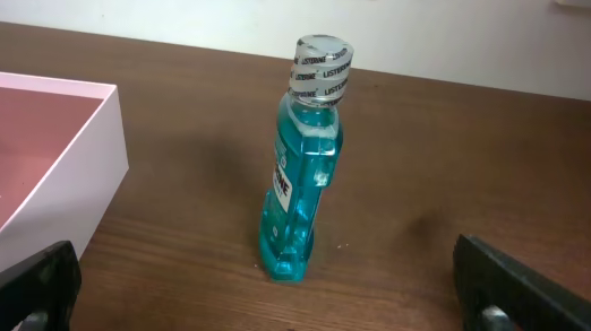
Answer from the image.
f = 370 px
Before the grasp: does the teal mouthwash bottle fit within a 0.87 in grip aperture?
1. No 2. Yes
1

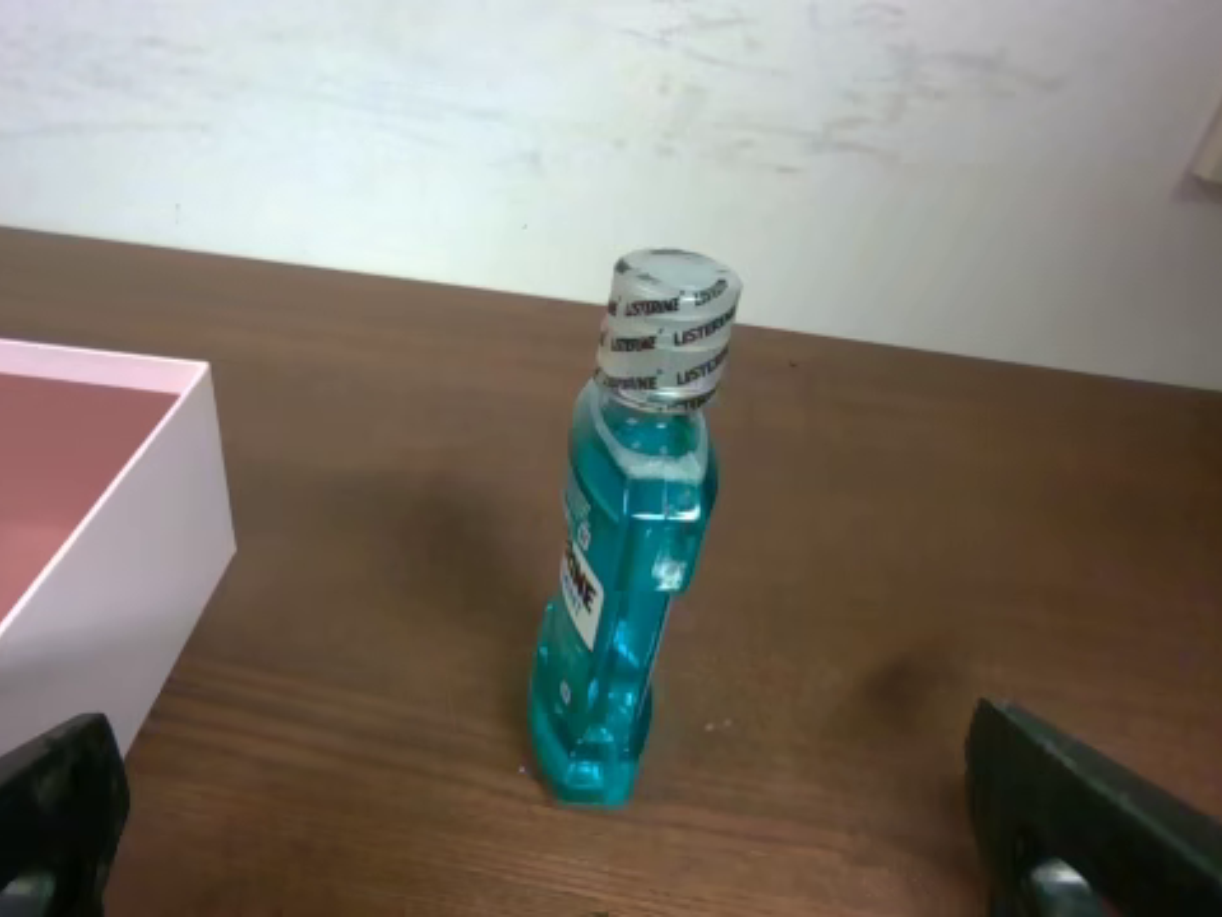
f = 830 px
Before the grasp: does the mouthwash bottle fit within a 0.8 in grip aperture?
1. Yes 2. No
2

